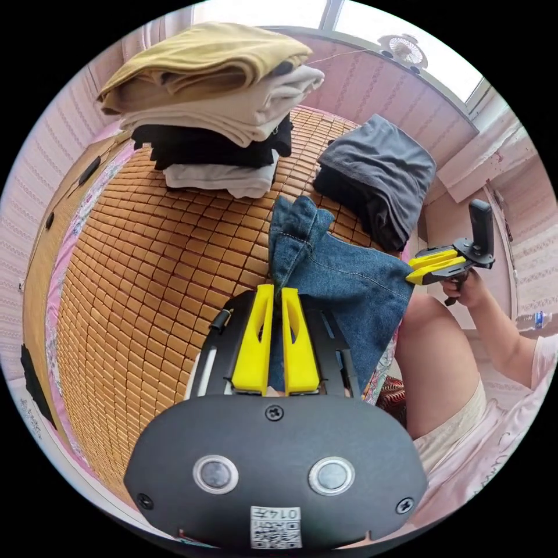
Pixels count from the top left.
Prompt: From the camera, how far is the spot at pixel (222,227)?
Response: ~284 mm

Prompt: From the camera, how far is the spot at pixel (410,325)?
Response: ~286 mm

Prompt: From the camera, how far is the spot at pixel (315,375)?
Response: ~64 mm

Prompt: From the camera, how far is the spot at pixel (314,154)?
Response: ~345 mm

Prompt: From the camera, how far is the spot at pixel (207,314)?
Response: ~251 mm

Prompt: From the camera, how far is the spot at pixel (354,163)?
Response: ~229 mm

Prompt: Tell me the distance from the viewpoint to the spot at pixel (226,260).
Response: ~272 mm

